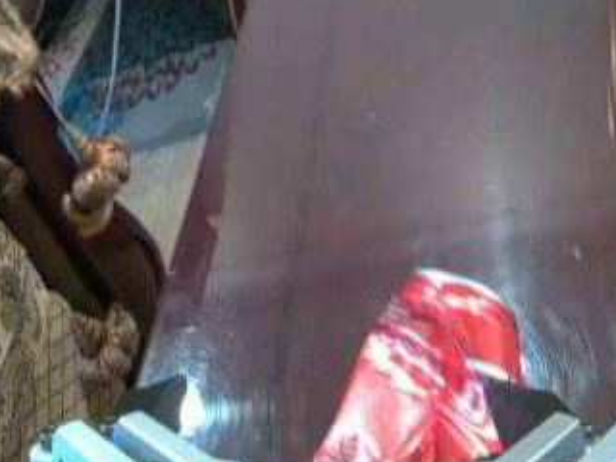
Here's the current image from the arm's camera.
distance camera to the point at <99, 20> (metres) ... 2.02
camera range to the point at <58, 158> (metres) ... 0.89
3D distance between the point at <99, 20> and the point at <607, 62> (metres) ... 1.88
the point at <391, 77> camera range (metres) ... 0.48
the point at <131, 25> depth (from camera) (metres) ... 1.91
